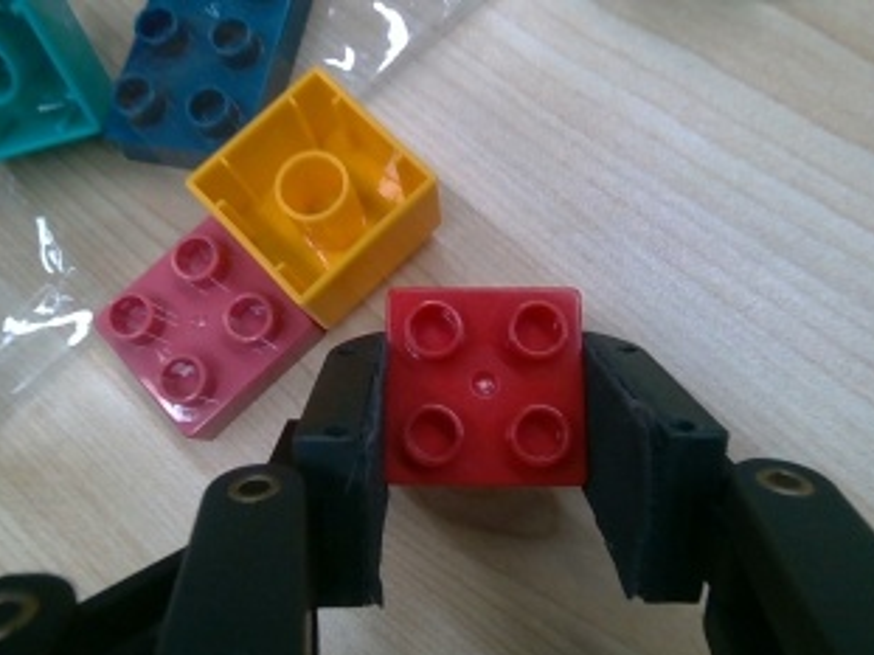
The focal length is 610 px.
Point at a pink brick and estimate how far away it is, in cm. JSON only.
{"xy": [200, 338], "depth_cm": 11.5}
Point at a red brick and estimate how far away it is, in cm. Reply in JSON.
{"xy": [481, 383], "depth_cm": 8.5}
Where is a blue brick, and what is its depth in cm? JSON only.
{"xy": [209, 63], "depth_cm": 12.4}
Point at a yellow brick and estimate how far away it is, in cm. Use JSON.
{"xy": [318, 189], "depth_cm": 11.0}
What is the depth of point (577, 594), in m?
0.110
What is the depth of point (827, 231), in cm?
11.9
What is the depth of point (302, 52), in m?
0.134
